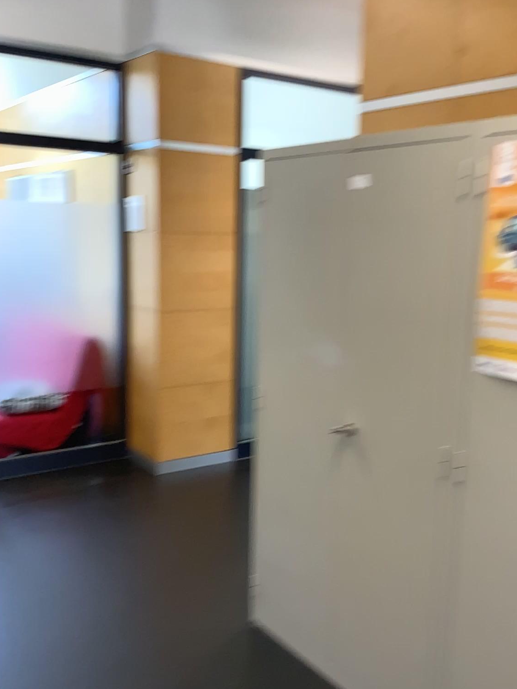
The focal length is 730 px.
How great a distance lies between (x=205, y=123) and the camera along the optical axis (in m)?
4.73

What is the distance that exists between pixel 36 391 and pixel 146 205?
1.40 m

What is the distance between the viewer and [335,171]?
2372 millimetres

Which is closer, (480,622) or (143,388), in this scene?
(480,622)

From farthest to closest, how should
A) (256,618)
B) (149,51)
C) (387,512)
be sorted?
(149,51) → (256,618) → (387,512)

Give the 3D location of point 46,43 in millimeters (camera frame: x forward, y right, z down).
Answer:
(4484, -1276, -1808)

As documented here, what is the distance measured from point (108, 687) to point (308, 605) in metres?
0.76

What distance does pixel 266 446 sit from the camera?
9.05 ft

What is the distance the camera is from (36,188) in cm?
467

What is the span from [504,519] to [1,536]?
2798 millimetres

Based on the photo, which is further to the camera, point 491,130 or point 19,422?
point 19,422

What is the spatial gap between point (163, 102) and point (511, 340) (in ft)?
10.9

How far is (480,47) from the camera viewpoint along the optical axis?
2484 millimetres

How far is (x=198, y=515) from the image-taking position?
4.16m

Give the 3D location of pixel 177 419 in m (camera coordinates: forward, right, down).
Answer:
(4.92, -0.55, 0.50)

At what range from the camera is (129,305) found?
15.9ft

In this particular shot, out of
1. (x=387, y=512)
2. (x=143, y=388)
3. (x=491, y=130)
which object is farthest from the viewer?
(x=143, y=388)

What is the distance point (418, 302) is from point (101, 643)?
182cm

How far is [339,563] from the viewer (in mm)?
2476

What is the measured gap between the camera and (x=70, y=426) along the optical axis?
495 cm

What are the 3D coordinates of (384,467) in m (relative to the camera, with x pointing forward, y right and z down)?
(2.27, 0.39, 0.38)

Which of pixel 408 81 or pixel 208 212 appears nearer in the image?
pixel 408 81

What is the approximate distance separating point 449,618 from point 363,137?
1.70 m
